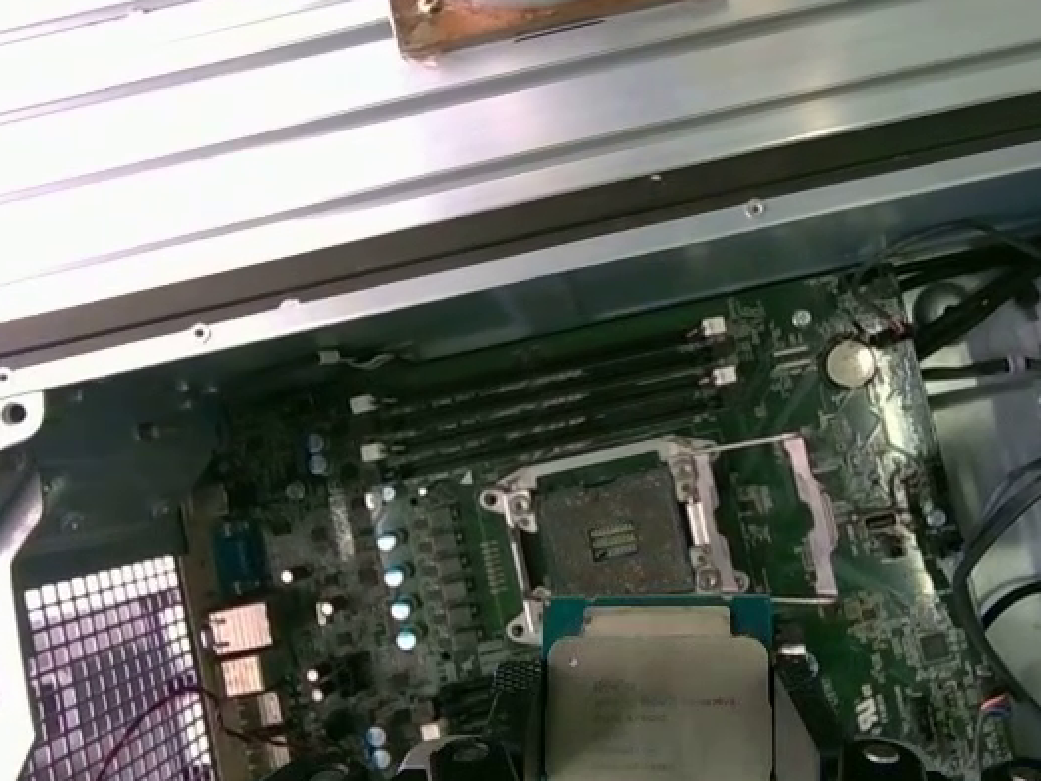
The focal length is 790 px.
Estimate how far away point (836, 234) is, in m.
0.259
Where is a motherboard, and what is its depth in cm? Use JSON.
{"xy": [737, 445], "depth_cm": 33.2}
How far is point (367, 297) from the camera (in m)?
0.190
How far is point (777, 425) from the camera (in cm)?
33.5
